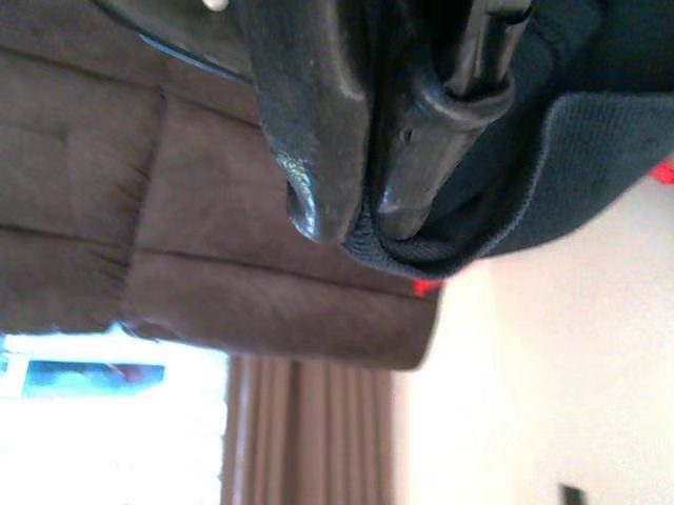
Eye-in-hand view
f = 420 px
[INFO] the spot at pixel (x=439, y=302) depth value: 120.1 centimeters
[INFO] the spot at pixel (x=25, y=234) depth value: 76.7 centimeters
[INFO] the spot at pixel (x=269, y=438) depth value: 110.1 centimeters
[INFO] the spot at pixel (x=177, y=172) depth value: 81.7 centimeters
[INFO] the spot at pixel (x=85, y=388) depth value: 111.6 centimeters
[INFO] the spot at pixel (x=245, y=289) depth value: 89.5 centimeters
